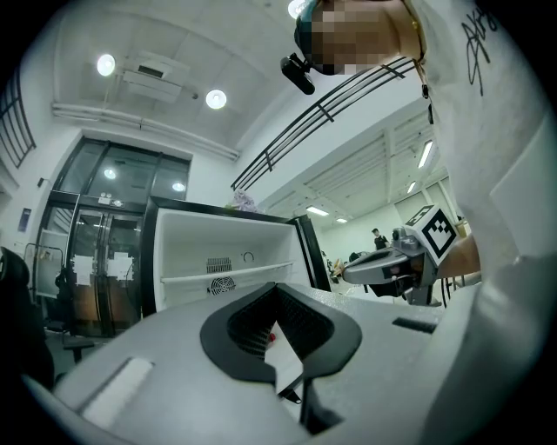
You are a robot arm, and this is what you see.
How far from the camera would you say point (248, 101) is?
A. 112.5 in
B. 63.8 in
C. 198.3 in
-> A
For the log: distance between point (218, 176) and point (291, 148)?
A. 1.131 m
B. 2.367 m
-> B
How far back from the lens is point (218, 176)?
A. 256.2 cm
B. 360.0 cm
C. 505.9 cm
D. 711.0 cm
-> B
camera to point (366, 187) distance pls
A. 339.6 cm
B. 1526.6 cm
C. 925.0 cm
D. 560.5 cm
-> A
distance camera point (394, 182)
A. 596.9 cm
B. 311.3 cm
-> B
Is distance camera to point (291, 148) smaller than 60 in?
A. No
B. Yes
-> A
